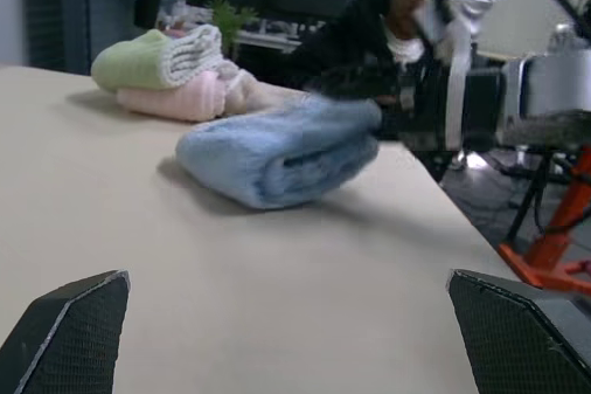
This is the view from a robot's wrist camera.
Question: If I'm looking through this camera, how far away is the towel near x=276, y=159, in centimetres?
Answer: The camera is 34 cm from the towel near x=276, y=159.

